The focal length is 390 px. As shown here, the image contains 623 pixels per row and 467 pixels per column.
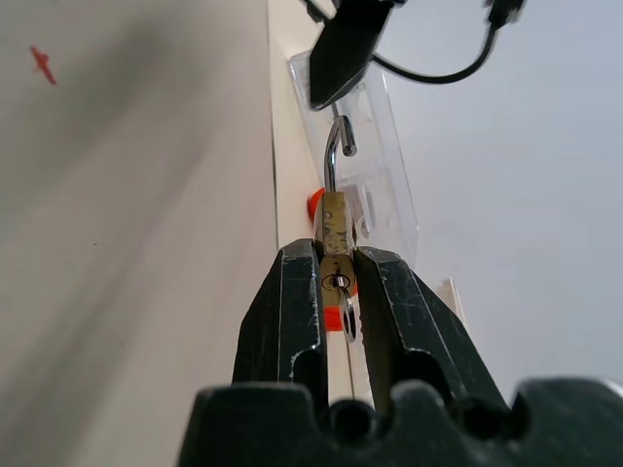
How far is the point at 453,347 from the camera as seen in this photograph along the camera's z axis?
0.063 meters

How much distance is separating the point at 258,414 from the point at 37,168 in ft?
0.492

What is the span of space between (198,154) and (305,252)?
192mm

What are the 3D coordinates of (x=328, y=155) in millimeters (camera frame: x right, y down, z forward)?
(8, -30, 148)

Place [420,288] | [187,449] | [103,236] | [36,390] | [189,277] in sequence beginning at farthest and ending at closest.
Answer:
[189,277] > [103,236] > [36,390] > [420,288] > [187,449]

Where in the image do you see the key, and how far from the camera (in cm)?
(339, 285), 9.9 cm

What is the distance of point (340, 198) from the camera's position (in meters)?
0.116

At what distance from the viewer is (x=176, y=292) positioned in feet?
0.696

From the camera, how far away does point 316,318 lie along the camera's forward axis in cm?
6.5

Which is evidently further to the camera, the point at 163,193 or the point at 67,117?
the point at 163,193

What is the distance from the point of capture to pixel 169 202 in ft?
0.729

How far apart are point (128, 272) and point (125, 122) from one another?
0.262ft

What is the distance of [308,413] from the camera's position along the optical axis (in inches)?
1.98

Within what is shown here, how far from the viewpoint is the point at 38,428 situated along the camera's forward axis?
131mm

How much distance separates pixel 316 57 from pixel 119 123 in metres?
0.107

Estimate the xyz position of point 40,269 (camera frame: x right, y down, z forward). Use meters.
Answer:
(-0.101, 0.014, 0.143)

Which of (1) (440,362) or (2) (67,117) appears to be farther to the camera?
(2) (67,117)

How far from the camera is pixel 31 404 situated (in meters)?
0.131
